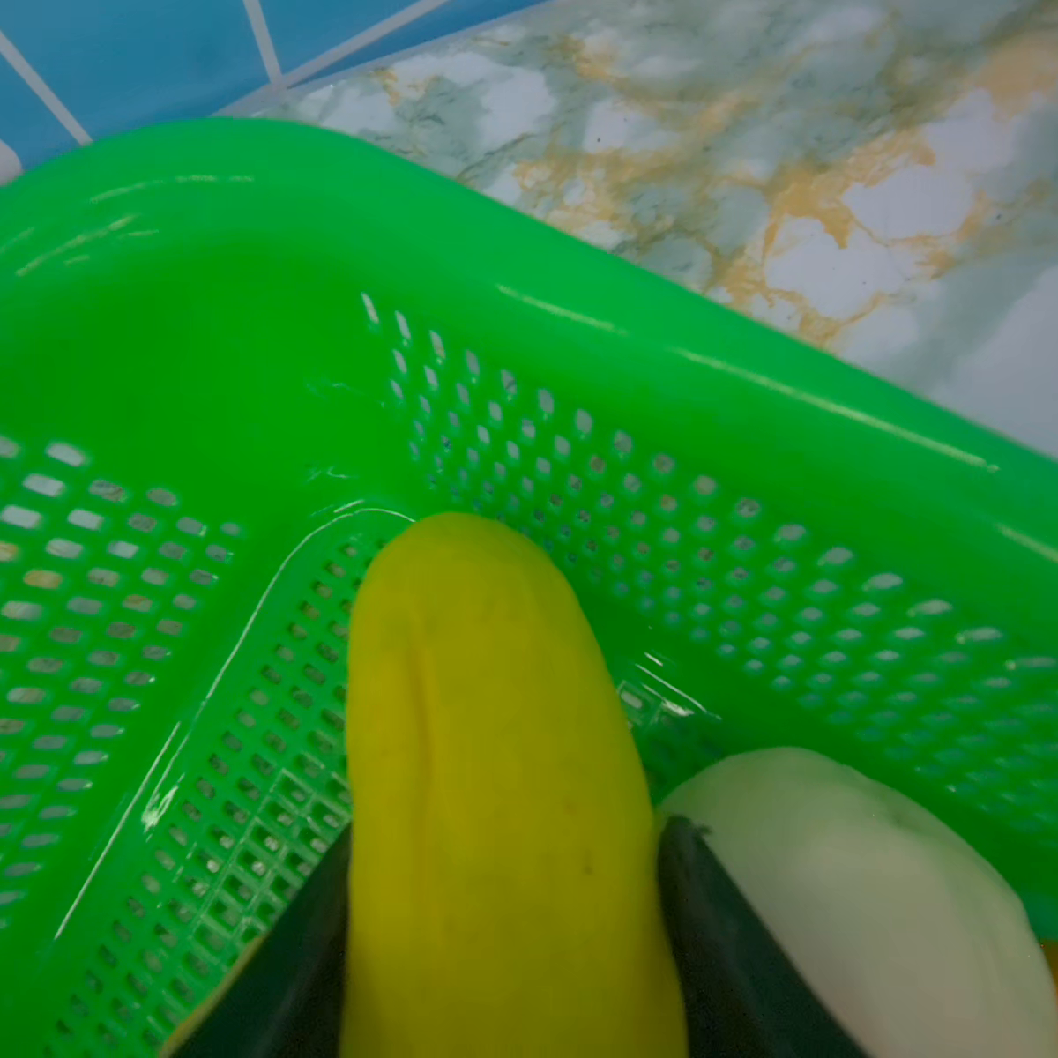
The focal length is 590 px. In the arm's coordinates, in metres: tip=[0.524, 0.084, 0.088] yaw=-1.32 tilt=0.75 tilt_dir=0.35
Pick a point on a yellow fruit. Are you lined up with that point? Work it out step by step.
Yellow fruit: at (509, 953)
Going straight down, the gripper lands at: (499, 854)
Gap right in the picture: about 0.003 m
Gap up in the picture: about -0.004 m
Picture right, in the arm's axes = (cos(yaw), sin(yaw)) = (cos(-1.32), sin(-1.32)) = (0.248, -0.969)
Picture up, in the arm's axes = (-sin(yaw), cos(yaw)) = (0.969, 0.248)
Move = gap right * picture right + gap up * picture up = 0.003 * (0.248, -0.969) + (-0.004) * (0.969, 0.248) = (-0.003, -0.004) m
New position = tip + move = (0.524, 0.084) + (-0.003, -0.004) = (0.521, 0.080) m
Distance to move = sqrt((-0.003)^2 + (-0.004)^2) = 0.005 m
Lined up (within 0.02 m)? 0.005 < 0.02, so yes
